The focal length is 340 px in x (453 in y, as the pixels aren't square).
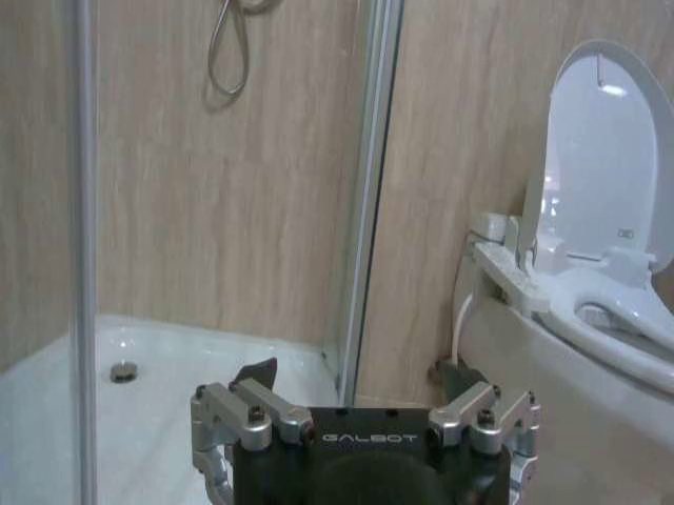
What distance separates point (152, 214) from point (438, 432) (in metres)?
1.138

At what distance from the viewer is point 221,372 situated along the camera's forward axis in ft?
3.355

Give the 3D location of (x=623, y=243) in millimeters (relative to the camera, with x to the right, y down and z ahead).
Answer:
(757, -26, 930)

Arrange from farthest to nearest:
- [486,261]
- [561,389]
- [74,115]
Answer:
[486,261] → [561,389] → [74,115]

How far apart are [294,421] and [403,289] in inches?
41.56

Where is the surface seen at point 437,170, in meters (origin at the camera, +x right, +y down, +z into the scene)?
(0.312, -0.213, 1.149)

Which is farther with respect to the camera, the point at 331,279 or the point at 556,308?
the point at 331,279

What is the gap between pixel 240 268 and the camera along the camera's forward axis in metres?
1.118

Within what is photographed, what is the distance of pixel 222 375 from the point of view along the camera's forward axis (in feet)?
3.344

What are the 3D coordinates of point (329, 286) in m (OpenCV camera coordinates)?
(-0.049, 0.076, 1.154)

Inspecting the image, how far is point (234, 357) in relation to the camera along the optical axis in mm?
1086

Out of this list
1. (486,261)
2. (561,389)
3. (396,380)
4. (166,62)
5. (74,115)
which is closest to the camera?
(74,115)

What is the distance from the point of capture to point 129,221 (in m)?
1.070

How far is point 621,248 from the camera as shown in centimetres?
92.3

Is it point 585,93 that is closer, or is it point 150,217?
point 585,93

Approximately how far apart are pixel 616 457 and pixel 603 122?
650mm

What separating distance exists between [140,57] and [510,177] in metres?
1.213

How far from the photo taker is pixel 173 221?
1083 millimetres

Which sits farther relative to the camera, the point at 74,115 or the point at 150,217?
the point at 150,217

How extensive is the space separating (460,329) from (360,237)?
0.461 metres

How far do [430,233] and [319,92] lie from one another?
50.1 cm

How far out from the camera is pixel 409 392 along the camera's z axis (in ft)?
4.020

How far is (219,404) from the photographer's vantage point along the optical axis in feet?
0.534
